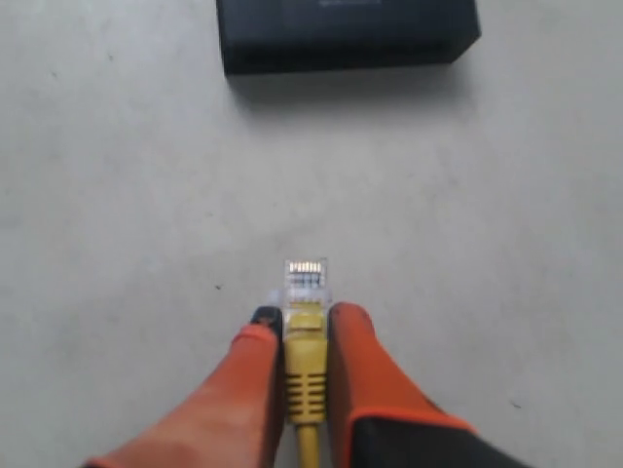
Input: Give me the range from the camera to the black network box @ (346, 35).
Output: It's roughly 14.4 cm from the lens.
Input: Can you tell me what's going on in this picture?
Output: A gripper with orange-red fingers is holding a yellow cable with a clear connector over a pale grey surface, with a black box ahead of it.
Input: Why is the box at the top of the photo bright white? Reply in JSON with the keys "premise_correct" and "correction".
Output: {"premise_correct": false, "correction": "The box at the top of the photo is black, not white."}
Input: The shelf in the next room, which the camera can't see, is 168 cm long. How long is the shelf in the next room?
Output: The shelf in the next room is 168 cm long.
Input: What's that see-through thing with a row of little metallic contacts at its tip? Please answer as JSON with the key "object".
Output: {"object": "Ethernet cable connector"}
